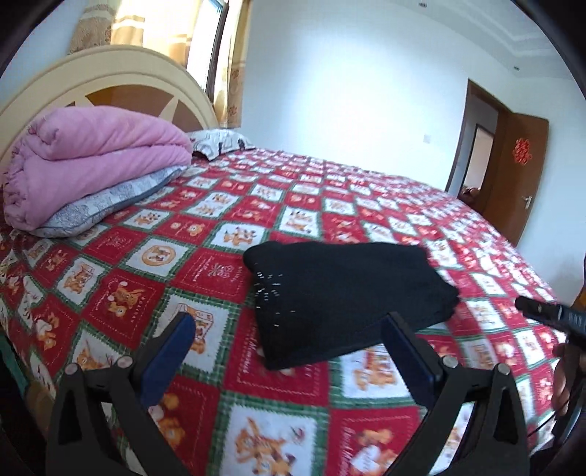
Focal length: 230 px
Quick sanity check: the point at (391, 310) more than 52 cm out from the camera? no
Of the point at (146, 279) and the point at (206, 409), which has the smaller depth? I'd say the point at (206, 409).
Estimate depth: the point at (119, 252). It's 27.1 cm away.
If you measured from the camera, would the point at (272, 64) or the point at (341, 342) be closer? I'd say the point at (341, 342).
